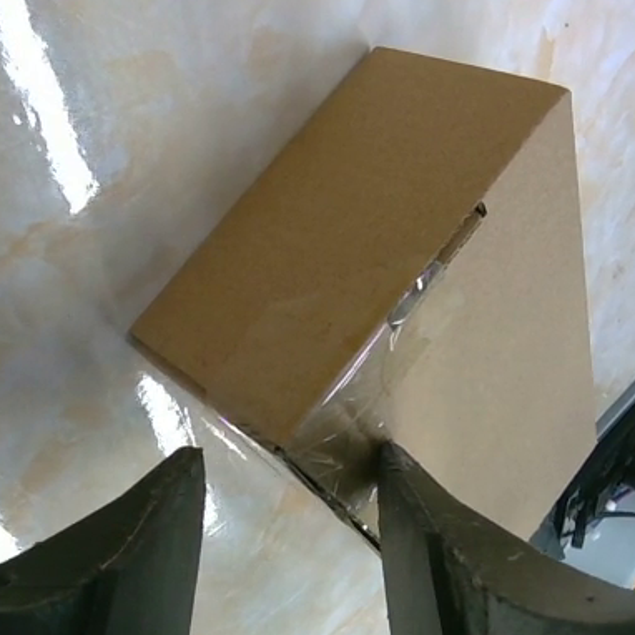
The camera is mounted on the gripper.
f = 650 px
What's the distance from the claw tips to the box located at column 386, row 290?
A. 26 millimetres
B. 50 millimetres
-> B. 50 millimetres
